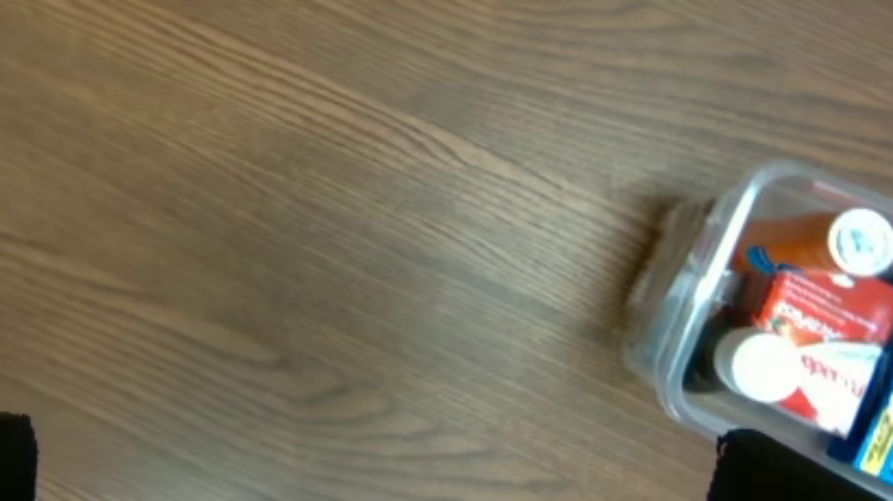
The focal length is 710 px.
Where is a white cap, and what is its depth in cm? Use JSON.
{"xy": [859, 234], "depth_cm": 28.5}
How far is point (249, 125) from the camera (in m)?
0.429
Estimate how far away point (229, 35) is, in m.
0.432
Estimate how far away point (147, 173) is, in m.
0.428
